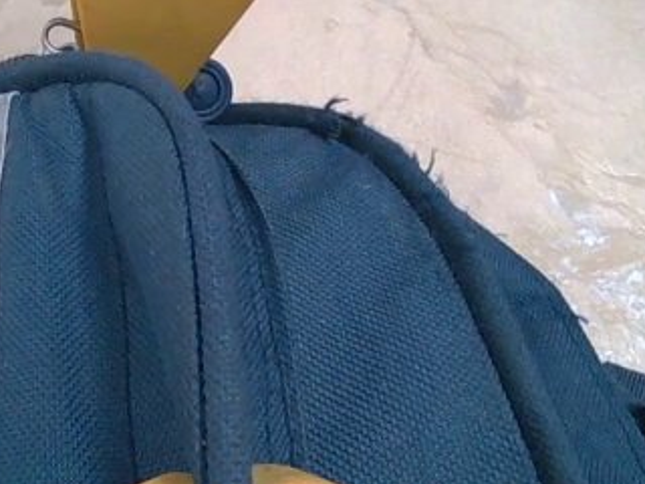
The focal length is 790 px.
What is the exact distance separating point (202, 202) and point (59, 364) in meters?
0.036

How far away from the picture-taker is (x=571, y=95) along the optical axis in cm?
33.2

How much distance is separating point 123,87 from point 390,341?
0.058m

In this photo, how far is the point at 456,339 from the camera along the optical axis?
13.0cm

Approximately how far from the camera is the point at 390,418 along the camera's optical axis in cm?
11.8

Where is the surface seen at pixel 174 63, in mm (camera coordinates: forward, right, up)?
(141, -27, 32)

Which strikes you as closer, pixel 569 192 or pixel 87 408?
pixel 87 408

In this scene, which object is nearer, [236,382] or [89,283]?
[236,382]

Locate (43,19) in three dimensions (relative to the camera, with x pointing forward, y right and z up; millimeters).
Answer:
(393, -145, 116)

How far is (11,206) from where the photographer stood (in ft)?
0.415

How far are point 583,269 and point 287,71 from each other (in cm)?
15.2

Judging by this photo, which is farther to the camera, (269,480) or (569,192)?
(569,192)

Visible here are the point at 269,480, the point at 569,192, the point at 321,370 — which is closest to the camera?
the point at 269,480

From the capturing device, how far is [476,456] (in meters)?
0.118

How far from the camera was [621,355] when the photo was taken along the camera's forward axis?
26.4 cm

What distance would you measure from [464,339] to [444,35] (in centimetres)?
25.4

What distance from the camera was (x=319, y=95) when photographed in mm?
342

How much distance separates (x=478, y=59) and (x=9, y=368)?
0.277 m

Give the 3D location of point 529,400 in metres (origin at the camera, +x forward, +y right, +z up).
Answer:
(0.126, 0.031, -0.024)

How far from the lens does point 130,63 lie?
0.123 metres

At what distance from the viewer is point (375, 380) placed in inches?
4.75

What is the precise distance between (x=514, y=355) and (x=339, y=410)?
3.2cm

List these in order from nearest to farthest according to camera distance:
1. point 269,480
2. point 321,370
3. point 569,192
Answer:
point 269,480, point 321,370, point 569,192
